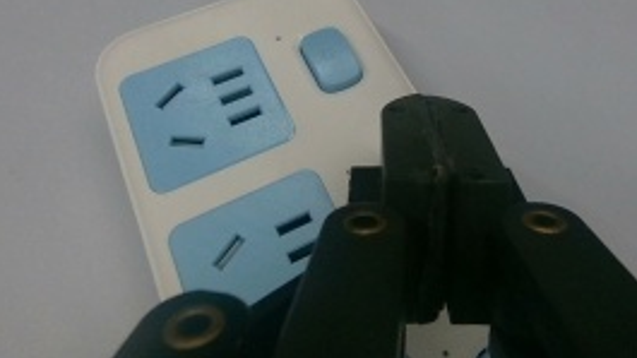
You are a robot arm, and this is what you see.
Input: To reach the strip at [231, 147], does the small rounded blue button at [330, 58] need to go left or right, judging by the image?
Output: left
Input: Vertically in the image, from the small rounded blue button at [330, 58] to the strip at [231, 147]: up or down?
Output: down
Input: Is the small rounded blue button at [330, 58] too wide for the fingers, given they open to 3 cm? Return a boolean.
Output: false
